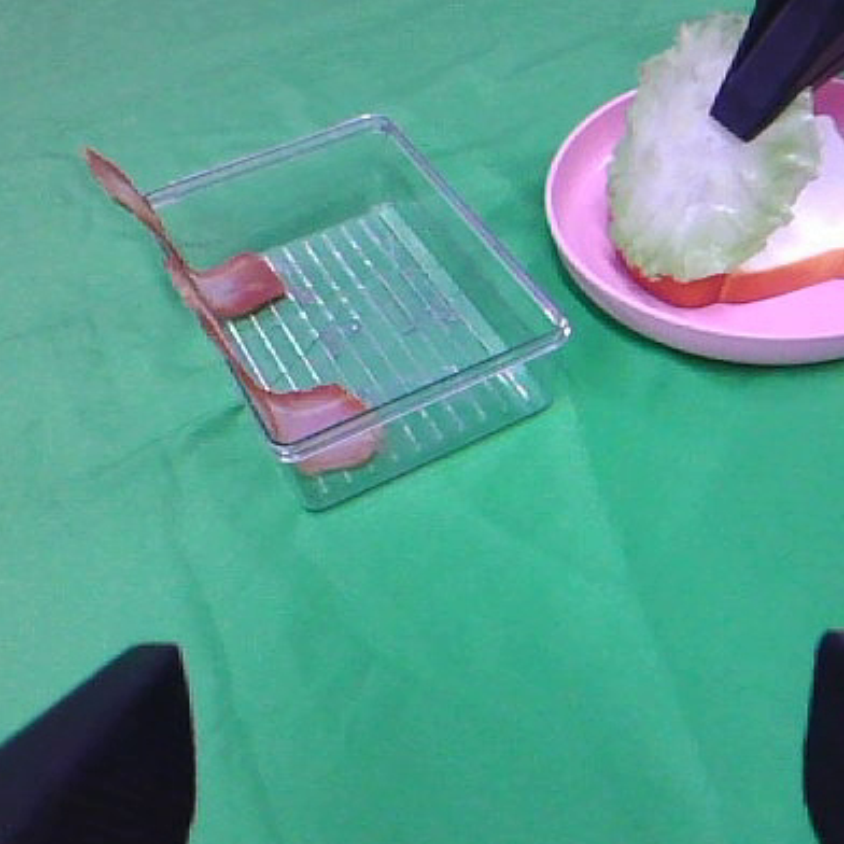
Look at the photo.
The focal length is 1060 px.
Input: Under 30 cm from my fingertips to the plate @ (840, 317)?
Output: No.
